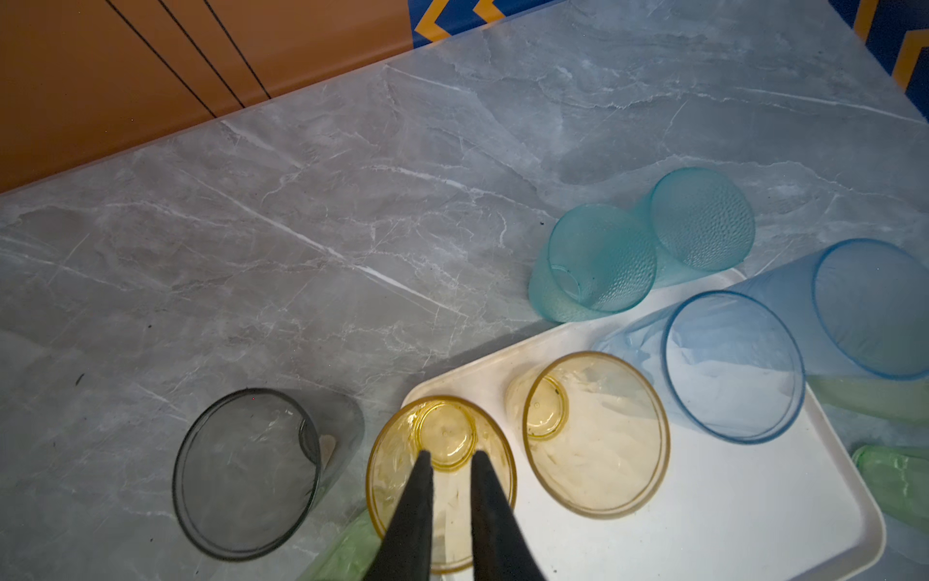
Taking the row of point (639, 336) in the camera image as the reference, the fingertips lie below it.
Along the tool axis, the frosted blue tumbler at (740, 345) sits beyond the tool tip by 11.7 centimeters.
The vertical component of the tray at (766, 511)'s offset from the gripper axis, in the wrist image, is 22.0 centimeters down.
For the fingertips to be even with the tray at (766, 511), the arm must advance 11.5 centimeters.
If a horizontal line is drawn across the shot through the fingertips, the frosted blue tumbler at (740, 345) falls above it.
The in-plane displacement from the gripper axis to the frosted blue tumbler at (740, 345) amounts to 19.9 centimeters to the right and 4.7 centimeters down.
